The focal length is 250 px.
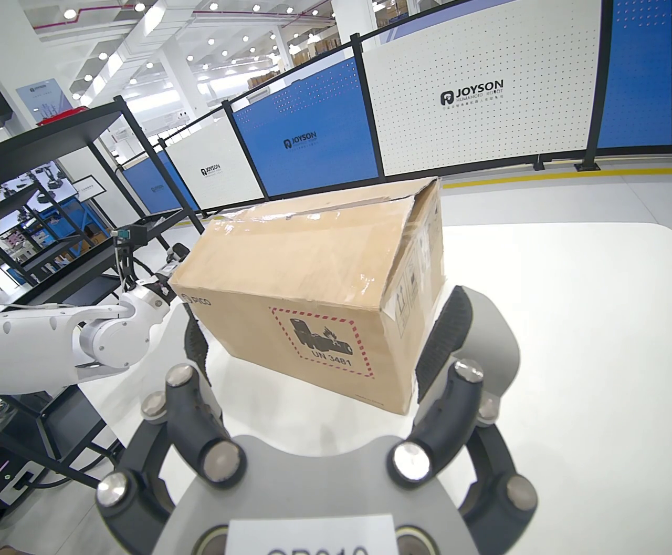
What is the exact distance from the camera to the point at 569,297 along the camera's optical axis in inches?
12.33

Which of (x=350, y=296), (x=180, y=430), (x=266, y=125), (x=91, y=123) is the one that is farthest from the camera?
(x=266, y=125)

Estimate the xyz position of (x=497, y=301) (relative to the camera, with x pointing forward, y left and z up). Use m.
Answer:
(0.343, -0.229, -0.027)

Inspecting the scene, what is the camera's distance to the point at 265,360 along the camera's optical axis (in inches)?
13.86

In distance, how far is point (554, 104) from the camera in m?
1.538

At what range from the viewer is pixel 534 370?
0.265 metres

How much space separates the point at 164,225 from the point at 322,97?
1.981m

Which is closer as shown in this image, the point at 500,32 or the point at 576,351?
the point at 576,351

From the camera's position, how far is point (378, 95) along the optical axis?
1.953 meters

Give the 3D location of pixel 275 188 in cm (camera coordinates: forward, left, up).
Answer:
(302.7, 65.0, 111.5)

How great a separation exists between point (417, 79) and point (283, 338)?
2277 millimetres

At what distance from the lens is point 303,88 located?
2132mm

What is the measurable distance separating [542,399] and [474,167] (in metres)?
2.297

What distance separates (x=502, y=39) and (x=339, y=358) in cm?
228.9

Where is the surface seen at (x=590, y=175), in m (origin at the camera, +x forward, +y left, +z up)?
(1.594, -1.786, 0.744)

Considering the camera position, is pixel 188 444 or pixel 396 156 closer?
pixel 188 444

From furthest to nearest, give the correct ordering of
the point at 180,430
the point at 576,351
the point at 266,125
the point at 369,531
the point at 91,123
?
the point at 266,125
the point at 91,123
the point at 576,351
the point at 180,430
the point at 369,531

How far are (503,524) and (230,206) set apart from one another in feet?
12.779

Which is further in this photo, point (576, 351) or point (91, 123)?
point (91, 123)

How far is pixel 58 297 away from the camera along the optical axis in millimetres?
634

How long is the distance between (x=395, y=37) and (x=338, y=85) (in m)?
0.533

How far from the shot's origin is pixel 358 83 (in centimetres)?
194.1

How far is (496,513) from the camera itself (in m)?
0.060
